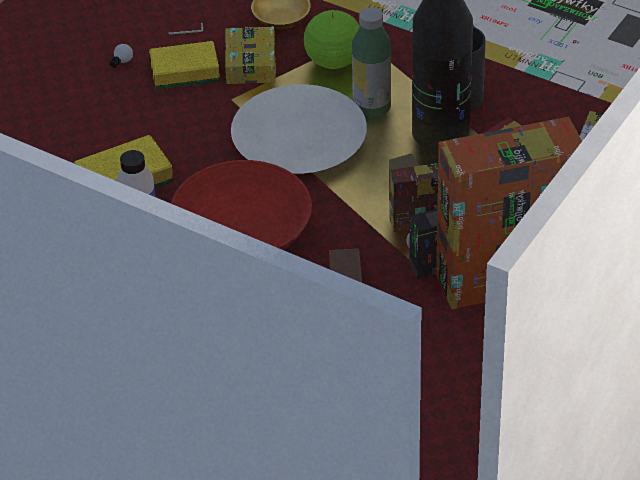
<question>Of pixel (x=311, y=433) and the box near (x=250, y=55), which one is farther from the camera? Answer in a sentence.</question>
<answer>The box near (x=250, y=55) is more distant.</answer>
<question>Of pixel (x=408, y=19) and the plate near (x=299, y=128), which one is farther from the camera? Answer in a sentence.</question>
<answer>Pixel (x=408, y=19) is more distant.</answer>
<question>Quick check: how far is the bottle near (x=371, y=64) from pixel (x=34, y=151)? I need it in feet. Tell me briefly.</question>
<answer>approx 3 feet</answer>
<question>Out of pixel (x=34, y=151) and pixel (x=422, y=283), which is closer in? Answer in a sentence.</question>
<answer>Pixel (x=34, y=151) is closer to the camera.</answer>
